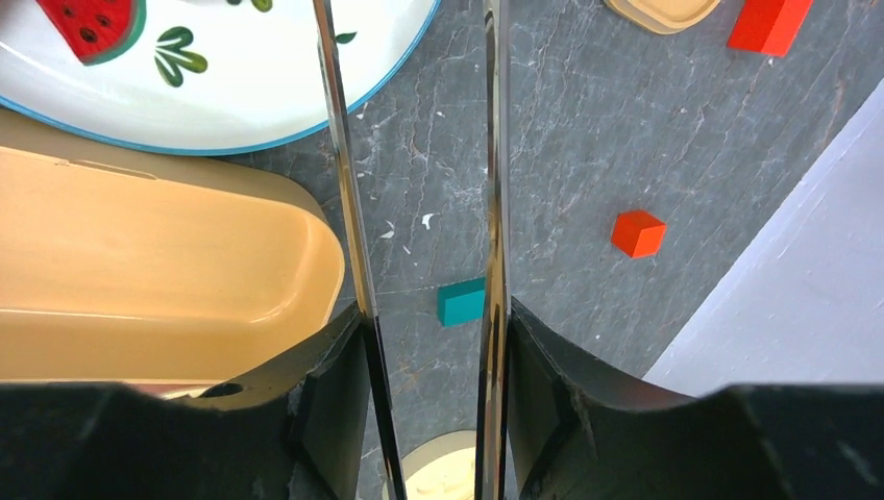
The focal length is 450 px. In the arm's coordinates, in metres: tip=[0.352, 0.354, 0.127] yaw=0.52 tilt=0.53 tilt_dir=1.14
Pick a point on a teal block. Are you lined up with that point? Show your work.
Teal block: at (459, 299)
Going straight down, the gripper lands at: (342, 174)
Error right in the image ≈ 0.064 m
Error up in the image ≈ -0.096 m
Image right, in the arm's axes = (cos(yaw), sin(yaw)) = (cos(0.52), sin(0.52)) = (0.868, 0.497)
Image up, in the arm's axes = (-sin(yaw), cos(yaw)) = (-0.497, 0.868)
Move = error right × image right + error up × image up = 0.064 × (0.868, 0.497) + (-0.096) × (-0.497, 0.868) = (0.103, -0.052) m
Target = tip + move = (0.352, 0.354) + (0.103, -0.052) = (0.455, 0.302) m
Distance to move = √(0.103² + (-0.052)²) = 0.115 m
Lined up (within 0.02 m)? 0.115 ≥ 0.02, so no
